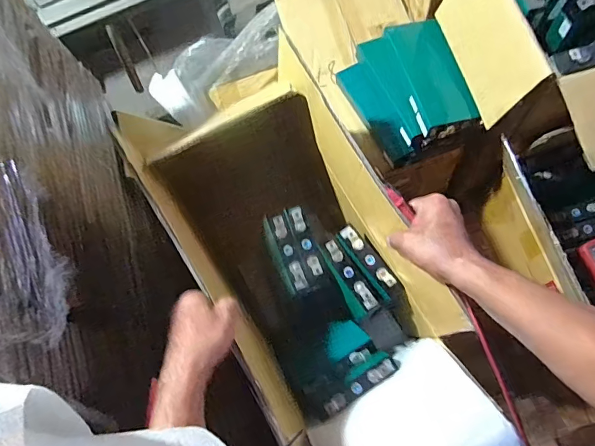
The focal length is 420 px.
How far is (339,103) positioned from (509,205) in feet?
1.26

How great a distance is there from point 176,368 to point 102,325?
0.845 ft

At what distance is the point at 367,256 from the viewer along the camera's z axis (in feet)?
2.09

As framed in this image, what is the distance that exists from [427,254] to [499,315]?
0.10 metres

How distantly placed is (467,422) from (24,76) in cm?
75.1

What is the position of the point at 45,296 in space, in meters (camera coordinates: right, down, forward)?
(-0.281, 0.087, 0.496)

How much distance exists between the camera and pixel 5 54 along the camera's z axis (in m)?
0.61

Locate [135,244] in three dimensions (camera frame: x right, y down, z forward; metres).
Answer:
(-0.289, 0.044, 0.791)

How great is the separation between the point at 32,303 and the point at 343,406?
398 mm

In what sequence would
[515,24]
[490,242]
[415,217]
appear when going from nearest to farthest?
[415,217] → [515,24] → [490,242]

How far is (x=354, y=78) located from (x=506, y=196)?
0.36 m

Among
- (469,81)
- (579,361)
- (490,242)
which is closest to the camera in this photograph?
(579,361)

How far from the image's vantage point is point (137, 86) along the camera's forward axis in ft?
4.16

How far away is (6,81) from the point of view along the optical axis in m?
0.59

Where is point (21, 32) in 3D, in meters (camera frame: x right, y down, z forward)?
(-0.411, -0.281, 0.713)

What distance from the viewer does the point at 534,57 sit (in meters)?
0.57

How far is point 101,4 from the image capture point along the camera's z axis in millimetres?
1022

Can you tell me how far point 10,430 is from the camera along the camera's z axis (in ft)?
0.57

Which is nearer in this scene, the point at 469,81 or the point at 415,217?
the point at 415,217

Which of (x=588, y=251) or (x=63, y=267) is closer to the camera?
(x=63, y=267)

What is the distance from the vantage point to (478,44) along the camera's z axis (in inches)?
25.51

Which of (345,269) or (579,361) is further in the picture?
(345,269)

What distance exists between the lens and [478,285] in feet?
1.40
